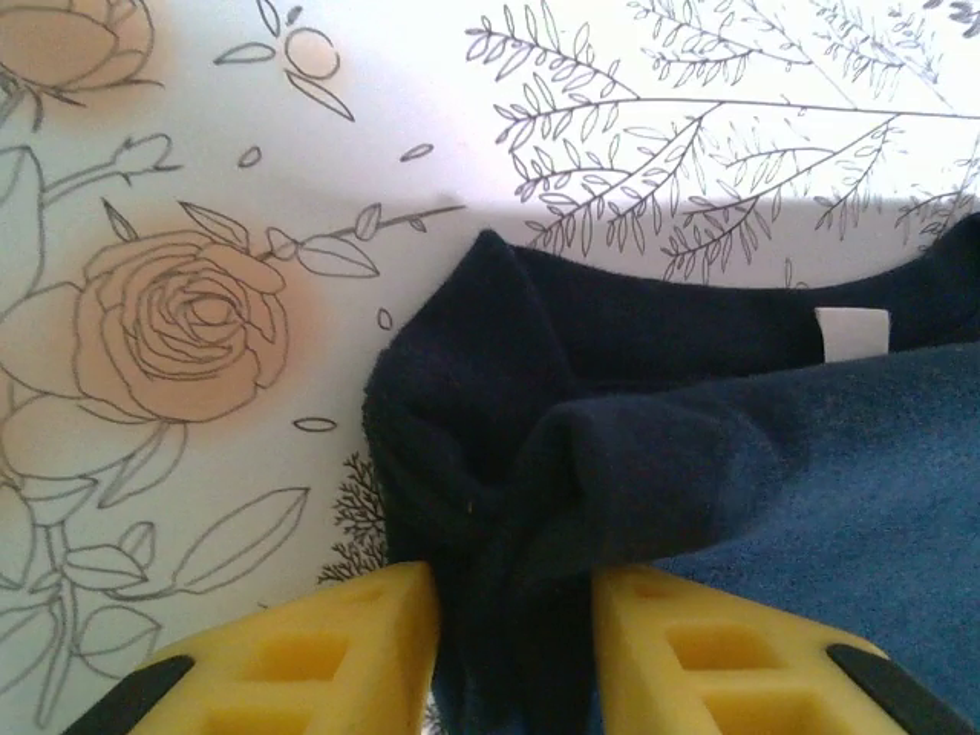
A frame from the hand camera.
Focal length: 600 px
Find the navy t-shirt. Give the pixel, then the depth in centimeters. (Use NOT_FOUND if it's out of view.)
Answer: x=613, y=444, 8.0 centimeters
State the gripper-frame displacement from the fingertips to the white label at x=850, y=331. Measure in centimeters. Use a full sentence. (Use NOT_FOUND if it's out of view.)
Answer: The hand-frame displacement from the fingertips to the white label at x=850, y=331 is 7.8 centimeters to the right, 2.1 centimeters up and 5.4 centimeters forward.
